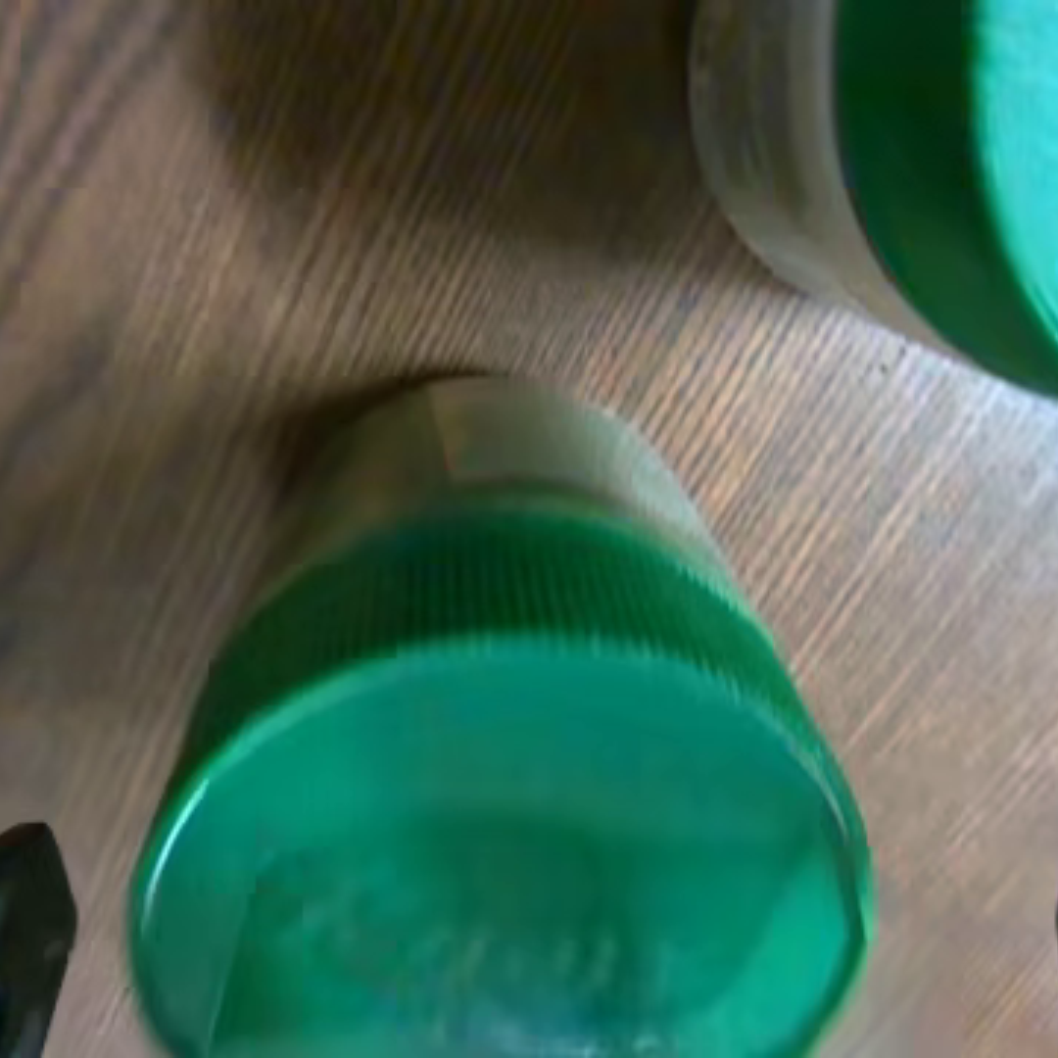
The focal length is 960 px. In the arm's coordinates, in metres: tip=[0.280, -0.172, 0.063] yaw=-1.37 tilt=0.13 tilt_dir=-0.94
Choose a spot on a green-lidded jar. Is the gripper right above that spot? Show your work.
Green-lidded jar: pixel (509, 839)
Going straight down, the gripper lands at: (574, 876)
Error right in the image ≈ -0.006 m
Error up in the image ≈ 0.015 m
Image right, in the arm's axes = (cos(yaw), sin(yaw)) = (cos(-1.37), sin(-1.37)) = (0.199, -0.980)
Image up, in the arm's axes = (-sin(yaw), cos(yaw)) = (0.980, 0.199)
Move = error right × image right + error up × image up = -0.006 × (0.199, -0.980) + 0.015 × (0.980, 0.199) = (0.014, 0.009) m
Target = tip + move = (0.280, -0.172) + (0.014, 0.009) = (0.294, -0.163) m
Distance to move = √(0.014² + 0.009²) = 0.017 m
Lined up (within 0.02 m)? 0.017 < 0.02, so yes
